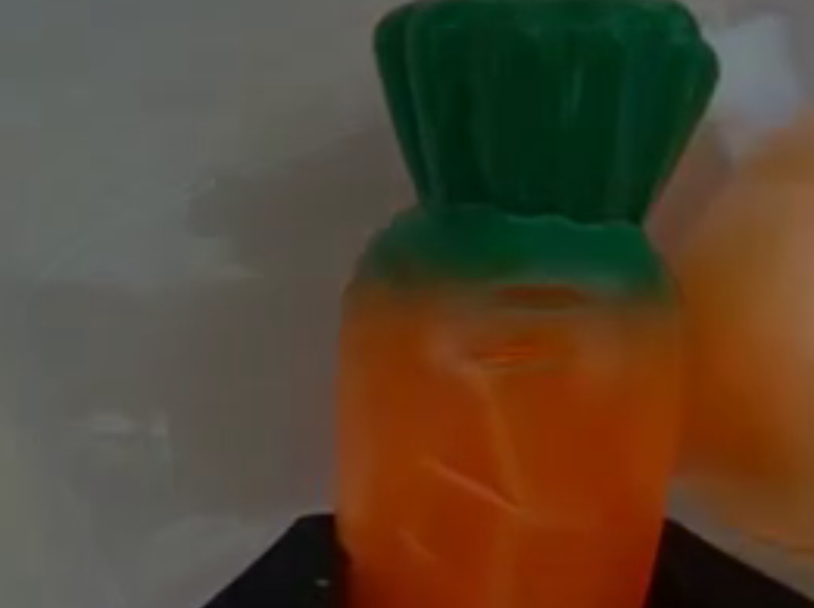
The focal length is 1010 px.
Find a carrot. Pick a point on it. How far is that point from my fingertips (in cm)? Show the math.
Where the fingertips would meet: pixel (490, 576), depth: about 11.0 cm
Carrot: pixel (509, 328), depth: about 8.0 cm
Ahead = object depth - fingertip depth = 8.0 - 11.0 = -3.0 cm
Right of the fingertips: about -0.1 cm
Down from the fingertips: about -2.5 cm
Total distance = sqrt(ahead^2 + right^2 + down^2) = sqrt((-3.0)^2 + (-0.1)^2 + (-2.5)^2) = 3.9 cm
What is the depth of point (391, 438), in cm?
8.6
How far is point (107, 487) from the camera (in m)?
0.139
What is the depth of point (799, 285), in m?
0.095
